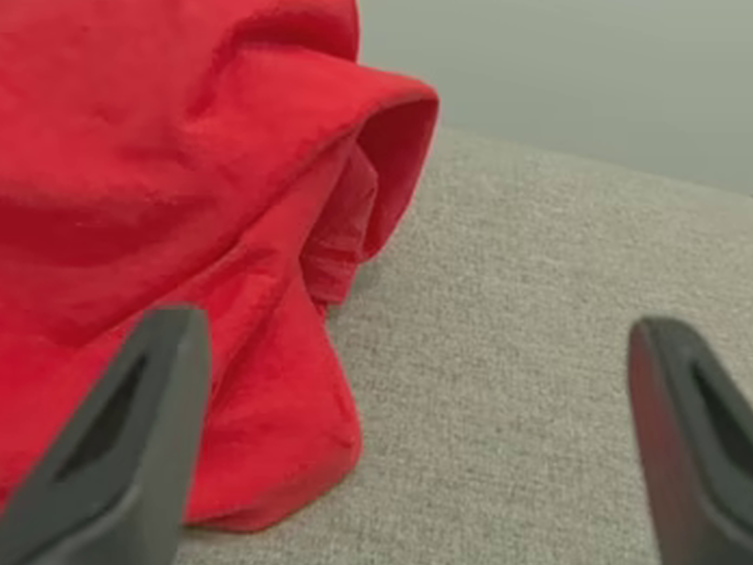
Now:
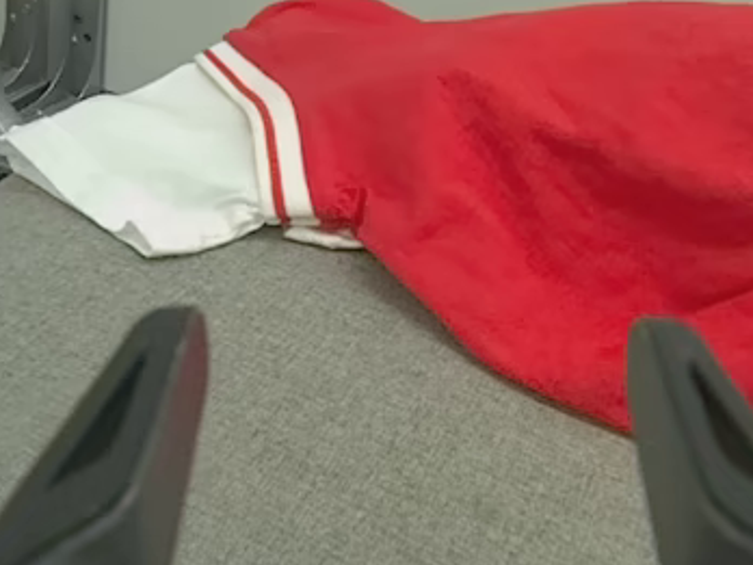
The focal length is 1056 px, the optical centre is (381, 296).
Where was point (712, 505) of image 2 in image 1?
on the gripper
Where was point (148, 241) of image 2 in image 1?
out of view
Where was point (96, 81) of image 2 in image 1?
out of view
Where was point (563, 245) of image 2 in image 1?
out of view
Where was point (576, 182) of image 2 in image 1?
out of view
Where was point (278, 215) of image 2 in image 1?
out of view
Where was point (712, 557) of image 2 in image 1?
on the gripper
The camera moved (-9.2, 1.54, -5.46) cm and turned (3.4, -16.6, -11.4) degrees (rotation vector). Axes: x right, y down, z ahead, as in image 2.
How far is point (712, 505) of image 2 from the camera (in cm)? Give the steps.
In image 1: it moves with the camera, so can't triangulate
Depth by eye: about 8.7 cm
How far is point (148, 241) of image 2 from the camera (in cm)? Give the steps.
In image 1: out of view, so can't triangulate
Depth by eye: about 31.6 cm
